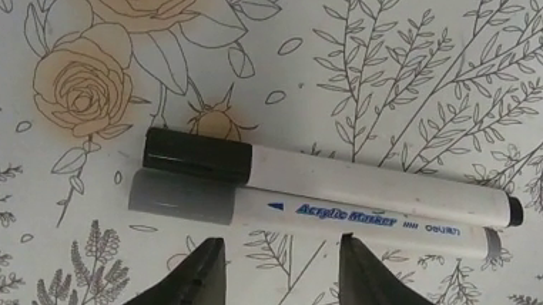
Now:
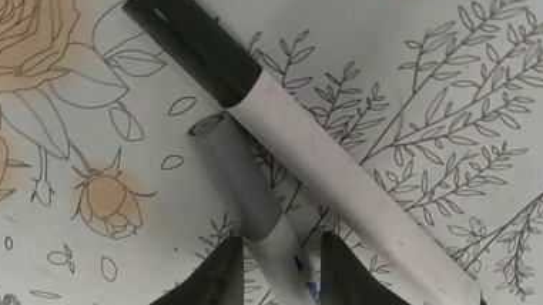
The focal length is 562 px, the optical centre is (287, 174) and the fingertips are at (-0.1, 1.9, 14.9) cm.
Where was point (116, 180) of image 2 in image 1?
[224, 114]
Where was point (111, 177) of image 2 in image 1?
[221, 111]
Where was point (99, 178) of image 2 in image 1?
[209, 113]
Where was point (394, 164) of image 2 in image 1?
[454, 97]
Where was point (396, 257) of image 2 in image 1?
[450, 181]
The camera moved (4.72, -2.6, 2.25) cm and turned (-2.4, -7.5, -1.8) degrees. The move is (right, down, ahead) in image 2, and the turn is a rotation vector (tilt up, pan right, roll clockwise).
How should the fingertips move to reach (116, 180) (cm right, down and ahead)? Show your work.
Same point in image 1: (224, 114)
Lens distortion: small
Without the rotation = (224, 114) rotated by (2.4, 7.5, 1.8) degrees = (300, 90)
Shift in x = 300 − 116 = 184 px
Pixels from centre = 300 − 287 = 13 px
Depth = (focal length × move right − pixels from centre × move ahead) / shift = (562 × 4.72 − 13 × 2.25) / 184 = (2652.64 − 29.25) / 184 = 2623.39 / 184 = 14.3 cm
Right of the camera = (x − centre x) × depth / focal length = (116 − 287) × 14.3 / 562 = -4.4 cm
Down from the camera = (y − centre y) × depth / focal length = (180 − 174) × 14.3 / 562 = 0.2 cm
From the fingertips = (right, down, depth) − fingertips = (-4.4, 0.2, 14.3) − (-0.1, 1.9, 14.9) = (-4.3, -1.7, -0.6) cm
Between the fingers? maybe
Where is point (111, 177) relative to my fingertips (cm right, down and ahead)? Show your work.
Same point in image 1: (221, 111)
Lens distortion: small
Without the rotation = (221, 111) rotated by (2.4, 7.5, 1.8) degrees = (297, 87)
Shift in x = 297 − 111 = 186 px
Pixels from centre = 297 − 287 = 10 px
Depth = (focal length × move right − pixels from centre × move ahead) / shift = (562 × 4.72 − 10 × 2.25) / 186 = (2652.64 − 22.5) / 186 = 2630.14 / 186 = 14.1 cm
Right of the camera = (x − centre x) × depth / focal length = (111 − 287) × 14.1 / 562 = -4.4 cm
Down from the camera = (y − centre y) × depth / focal length = (177 − 174) × 14.1 / 562 = 0.1 cm
From the fingertips = (right, down, depth) − fingertips = (-4.4, 0.1, 14.1) − (-0.1, 1.9, 14.9) = (-4.3, -1.8, -0.8) cm
Between the fingers? no
